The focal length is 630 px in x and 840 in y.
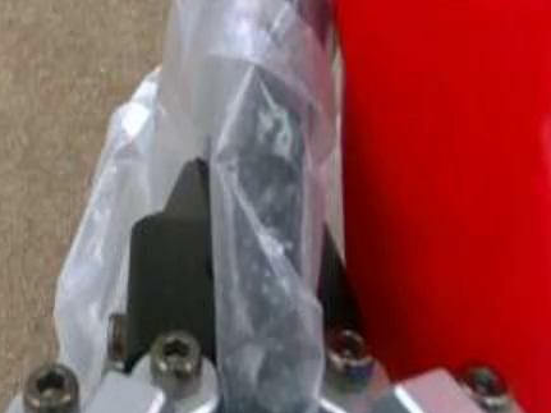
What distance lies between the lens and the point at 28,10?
387 millimetres

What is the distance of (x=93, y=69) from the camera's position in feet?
1.279

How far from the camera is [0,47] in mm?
372

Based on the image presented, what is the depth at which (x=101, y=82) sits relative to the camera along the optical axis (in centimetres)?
38.9

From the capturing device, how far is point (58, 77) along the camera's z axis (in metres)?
0.380
